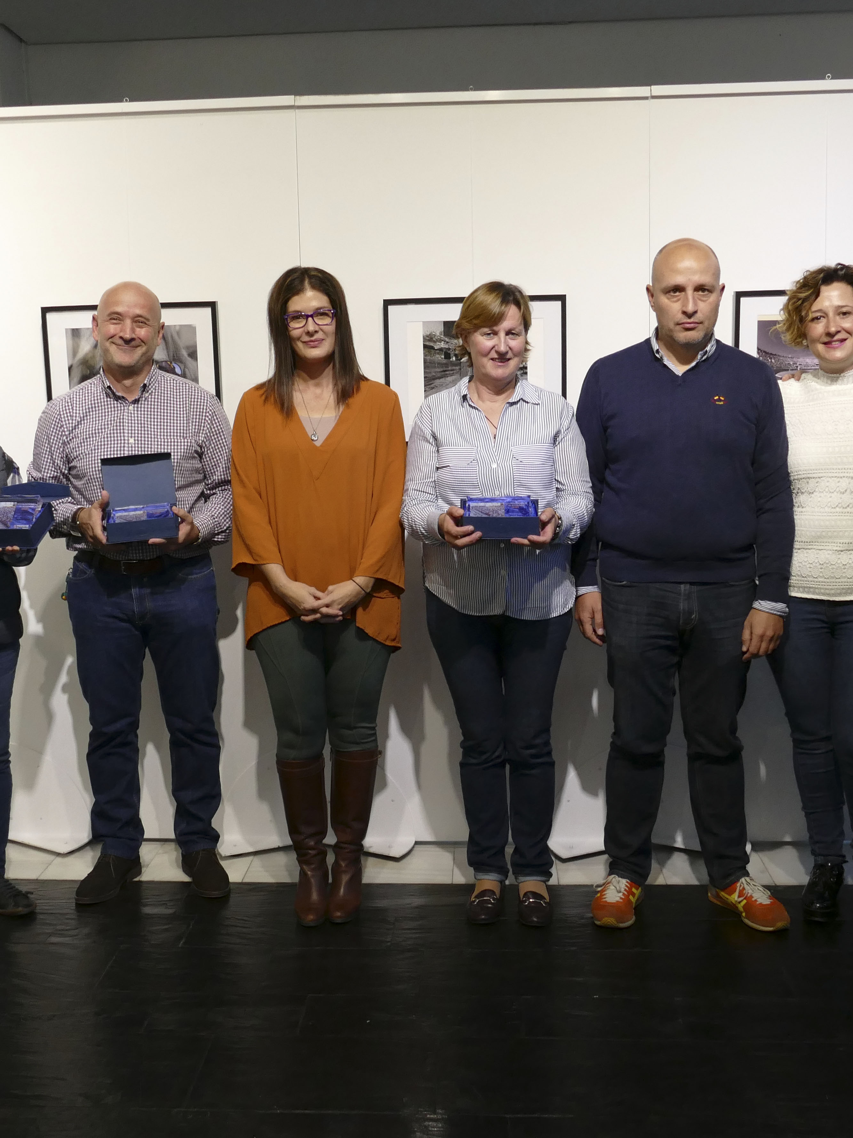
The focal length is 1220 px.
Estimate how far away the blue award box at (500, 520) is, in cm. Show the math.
Endpoints: (462, 519), (538, 516)
Physical size: about 18.2 cm
Size in pixels = sqrt((538 - 462)^2 + (519 - 516)^2) = 76 px
Distance = focal length * physical size / size in pixels = 1220 * 18.2 / 76 = 292.2 cm
